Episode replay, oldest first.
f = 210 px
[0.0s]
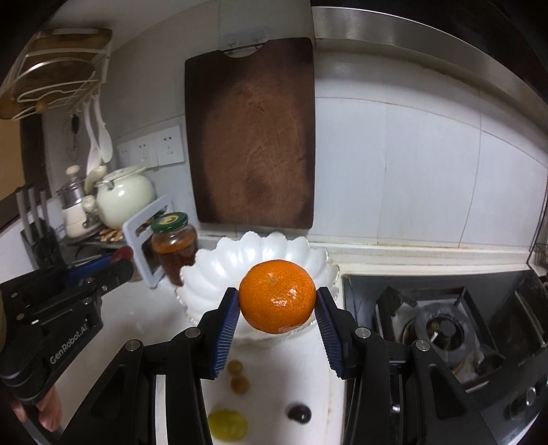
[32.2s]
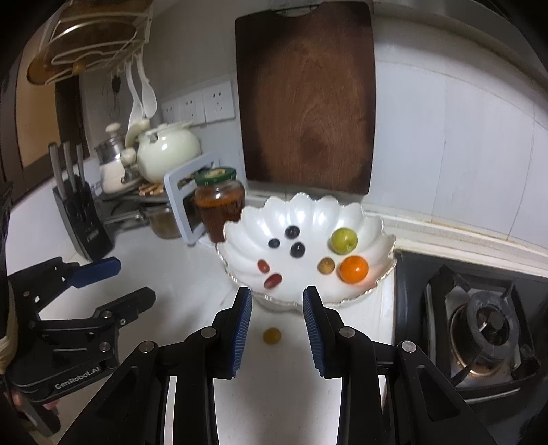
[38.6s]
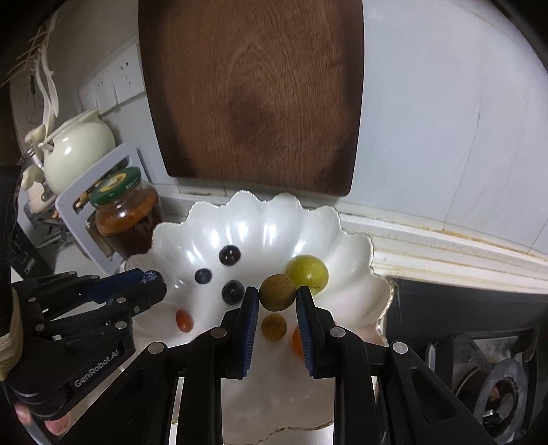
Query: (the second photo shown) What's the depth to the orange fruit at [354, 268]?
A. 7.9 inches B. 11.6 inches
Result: B. 11.6 inches
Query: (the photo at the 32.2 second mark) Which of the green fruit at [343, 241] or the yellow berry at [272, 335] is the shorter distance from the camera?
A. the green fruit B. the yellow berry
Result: B. the yellow berry
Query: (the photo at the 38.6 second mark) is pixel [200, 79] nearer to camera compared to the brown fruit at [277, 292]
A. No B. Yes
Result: A. No
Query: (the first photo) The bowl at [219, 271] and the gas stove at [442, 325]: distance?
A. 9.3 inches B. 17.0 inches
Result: B. 17.0 inches
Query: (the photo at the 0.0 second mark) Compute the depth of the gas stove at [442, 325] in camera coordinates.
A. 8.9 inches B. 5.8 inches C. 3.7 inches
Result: A. 8.9 inches
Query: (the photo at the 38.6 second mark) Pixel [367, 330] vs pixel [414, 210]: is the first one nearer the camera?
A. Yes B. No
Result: A. Yes
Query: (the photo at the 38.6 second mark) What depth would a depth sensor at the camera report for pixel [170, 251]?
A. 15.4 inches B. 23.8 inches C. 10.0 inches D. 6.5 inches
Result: C. 10.0 inches
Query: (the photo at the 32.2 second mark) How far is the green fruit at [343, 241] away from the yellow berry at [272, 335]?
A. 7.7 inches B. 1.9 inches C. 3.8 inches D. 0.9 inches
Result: A. 7.7 inches
